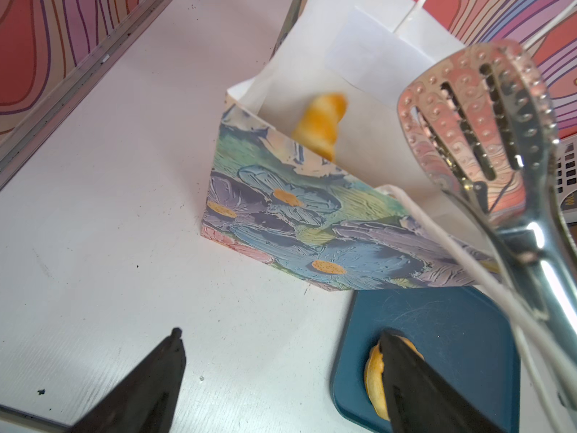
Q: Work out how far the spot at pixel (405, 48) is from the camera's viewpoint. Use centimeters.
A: ~16 cm
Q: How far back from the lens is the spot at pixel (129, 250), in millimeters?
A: ~288 mm
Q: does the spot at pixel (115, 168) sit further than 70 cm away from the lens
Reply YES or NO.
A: NO
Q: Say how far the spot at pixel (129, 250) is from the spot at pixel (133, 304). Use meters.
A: ~0.06 m
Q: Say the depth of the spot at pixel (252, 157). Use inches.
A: ~4 in
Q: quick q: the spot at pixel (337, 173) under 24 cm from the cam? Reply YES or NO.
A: YES
